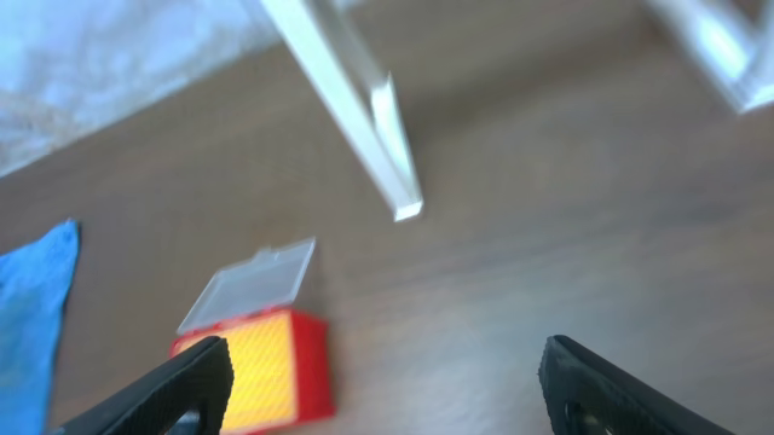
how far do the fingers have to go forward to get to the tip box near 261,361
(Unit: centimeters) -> 14.2 cm from the fingertips.
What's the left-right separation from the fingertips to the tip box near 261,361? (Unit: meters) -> Something like 0.098 m left.
